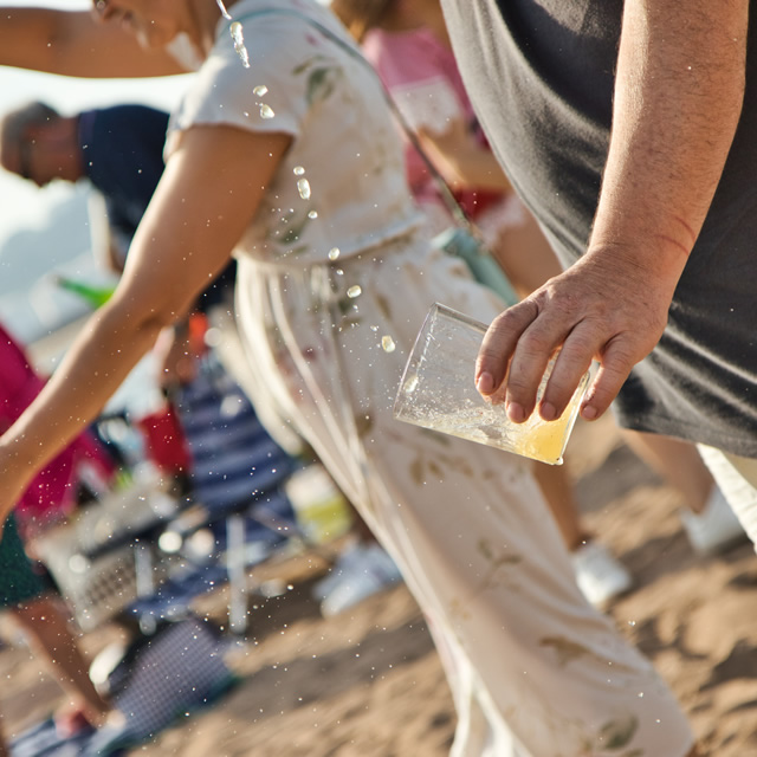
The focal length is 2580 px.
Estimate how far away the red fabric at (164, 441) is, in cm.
539.6
